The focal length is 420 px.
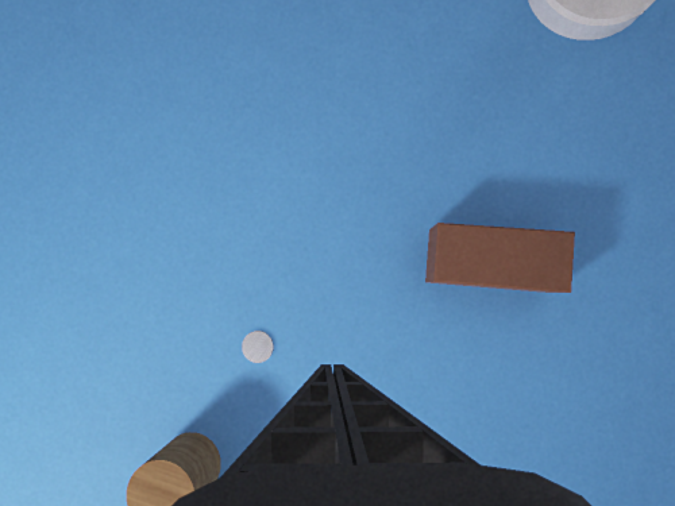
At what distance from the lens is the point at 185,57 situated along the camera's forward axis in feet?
1.14

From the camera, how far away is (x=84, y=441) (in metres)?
0.32

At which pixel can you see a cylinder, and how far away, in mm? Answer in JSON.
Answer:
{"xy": [173, 472], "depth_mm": 264}

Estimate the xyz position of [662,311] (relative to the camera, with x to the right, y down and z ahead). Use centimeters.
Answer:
(23.1, 4.2, 31.9)

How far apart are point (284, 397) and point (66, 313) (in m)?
0.19

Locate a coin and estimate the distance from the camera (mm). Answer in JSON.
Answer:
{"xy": [257, 347], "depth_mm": 323}

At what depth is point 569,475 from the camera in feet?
1.02

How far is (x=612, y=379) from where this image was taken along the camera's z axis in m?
0.32

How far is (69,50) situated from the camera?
0.35 m

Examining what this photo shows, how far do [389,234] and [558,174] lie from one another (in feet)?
0.43

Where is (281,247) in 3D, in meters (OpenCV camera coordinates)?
(-0.045, -0.004, 0.331)

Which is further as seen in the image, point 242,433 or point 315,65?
point 315,65

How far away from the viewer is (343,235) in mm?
331

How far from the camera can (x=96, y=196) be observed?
0.34 meters

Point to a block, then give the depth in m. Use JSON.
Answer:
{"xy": [500, 258], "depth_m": 0.290}

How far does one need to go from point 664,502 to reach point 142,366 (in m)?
0.40

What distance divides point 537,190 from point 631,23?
141 millimetres

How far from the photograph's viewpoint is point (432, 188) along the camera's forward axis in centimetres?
33.2
